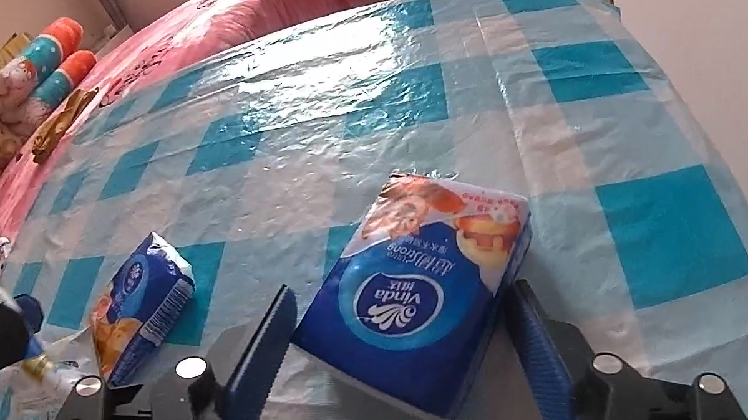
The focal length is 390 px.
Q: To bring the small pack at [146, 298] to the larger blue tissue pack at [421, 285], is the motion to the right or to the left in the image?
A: Right.
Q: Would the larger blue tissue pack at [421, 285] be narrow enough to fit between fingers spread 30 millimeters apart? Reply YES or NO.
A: NO.
